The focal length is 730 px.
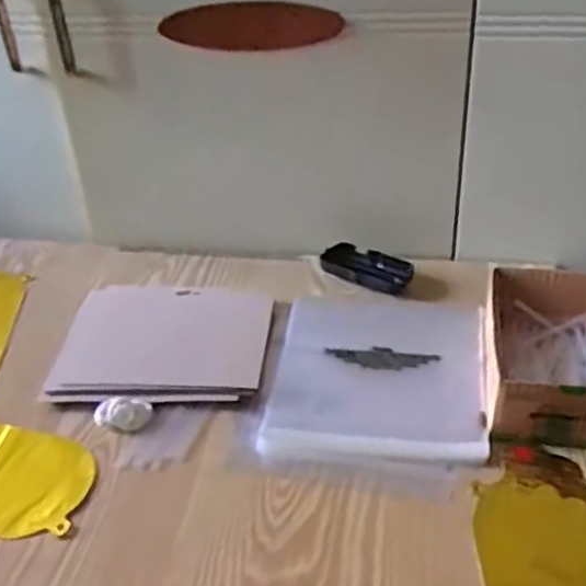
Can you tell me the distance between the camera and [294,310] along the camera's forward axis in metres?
0.81

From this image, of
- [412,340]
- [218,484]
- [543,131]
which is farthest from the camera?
[543,131]

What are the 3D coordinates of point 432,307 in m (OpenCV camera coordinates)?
(0.156, 0.016, 0.814)

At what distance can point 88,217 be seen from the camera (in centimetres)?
98.4

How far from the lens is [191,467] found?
2.110ft

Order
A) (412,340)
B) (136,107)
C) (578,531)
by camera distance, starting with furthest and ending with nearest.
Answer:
(136,107), (412,340), (578,531)

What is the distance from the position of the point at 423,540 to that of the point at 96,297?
48.1 centimetres

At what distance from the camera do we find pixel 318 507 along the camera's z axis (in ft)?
1.97

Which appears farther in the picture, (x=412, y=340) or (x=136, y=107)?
(x=136, y=107)

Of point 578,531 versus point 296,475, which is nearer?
point 578,531

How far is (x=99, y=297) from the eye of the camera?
855 millimetres

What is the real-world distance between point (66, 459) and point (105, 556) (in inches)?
4.40

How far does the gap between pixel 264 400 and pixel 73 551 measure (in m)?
0.22

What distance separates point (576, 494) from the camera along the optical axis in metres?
0.59

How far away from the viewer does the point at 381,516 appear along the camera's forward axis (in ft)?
1.92

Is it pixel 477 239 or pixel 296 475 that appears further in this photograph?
pixel 477 239

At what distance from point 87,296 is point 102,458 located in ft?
0.87

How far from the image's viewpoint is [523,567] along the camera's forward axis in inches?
21.05

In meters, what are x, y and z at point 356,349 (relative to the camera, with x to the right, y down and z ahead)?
(0.066, 0.059, 0.753)

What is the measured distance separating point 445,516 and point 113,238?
0.60m

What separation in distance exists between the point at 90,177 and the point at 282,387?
1.382ft

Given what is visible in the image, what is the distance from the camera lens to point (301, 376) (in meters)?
0.71

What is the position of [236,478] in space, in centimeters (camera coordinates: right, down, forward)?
(-4.9, 16.1, 63.0)
